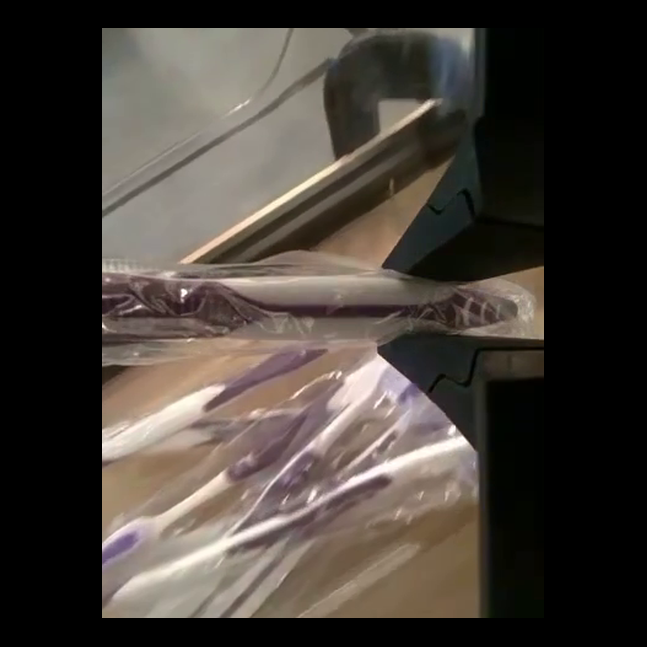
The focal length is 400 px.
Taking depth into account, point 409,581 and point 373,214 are 16 cm apart.
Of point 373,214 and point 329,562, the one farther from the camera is point 373,214.
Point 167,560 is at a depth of 14 cm.
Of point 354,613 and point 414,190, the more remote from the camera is point 414,190.
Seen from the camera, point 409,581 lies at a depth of 14 cm.
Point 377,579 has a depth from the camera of 14 cm.
